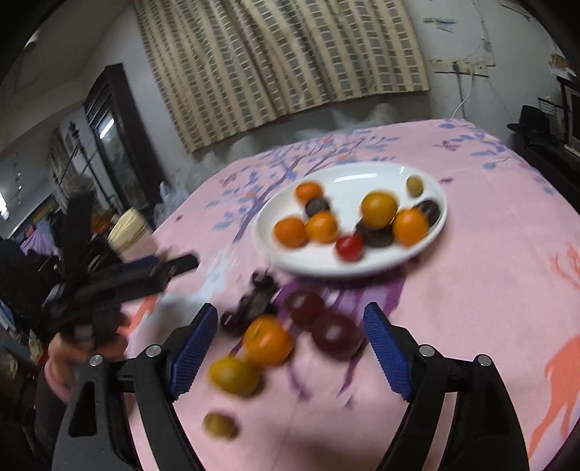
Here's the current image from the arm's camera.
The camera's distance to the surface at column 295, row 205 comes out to 361 millimetres.
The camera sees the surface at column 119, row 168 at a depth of 1315 millimetres.
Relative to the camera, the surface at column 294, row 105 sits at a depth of 939 millimetres.
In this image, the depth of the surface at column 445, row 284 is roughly 170 millimetres.
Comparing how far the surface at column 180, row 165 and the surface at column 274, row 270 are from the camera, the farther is the surface at column 180, row 165.
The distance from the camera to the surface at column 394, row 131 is 538 millimetres.
